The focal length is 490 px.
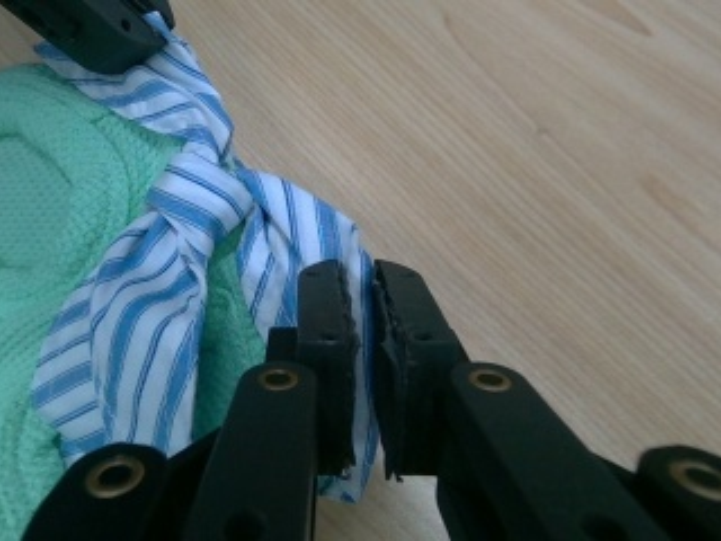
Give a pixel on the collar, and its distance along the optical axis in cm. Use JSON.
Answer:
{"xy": [289, 242], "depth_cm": 9.4}

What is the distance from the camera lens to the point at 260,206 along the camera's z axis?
9.7 cm

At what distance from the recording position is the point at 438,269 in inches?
5.91

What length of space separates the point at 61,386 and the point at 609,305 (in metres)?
0.145

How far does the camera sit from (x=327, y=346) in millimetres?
72

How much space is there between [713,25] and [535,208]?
4.25 inches

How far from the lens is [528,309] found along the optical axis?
5.83 inches

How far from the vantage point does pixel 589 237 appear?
6.21 inches

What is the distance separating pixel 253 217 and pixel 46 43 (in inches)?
3.79

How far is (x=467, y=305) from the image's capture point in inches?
5.78

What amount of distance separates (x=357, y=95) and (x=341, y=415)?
126 mm

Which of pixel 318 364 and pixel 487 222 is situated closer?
pixel 318 364

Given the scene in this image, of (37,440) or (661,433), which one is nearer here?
(37,440)

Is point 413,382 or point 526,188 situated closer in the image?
point 413,382

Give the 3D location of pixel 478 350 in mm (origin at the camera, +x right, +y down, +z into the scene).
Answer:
(33, 23, 142)

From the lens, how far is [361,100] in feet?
0.555

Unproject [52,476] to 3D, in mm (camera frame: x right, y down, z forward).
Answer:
(-64, 43, 95)

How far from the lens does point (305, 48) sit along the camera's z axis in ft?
0.576
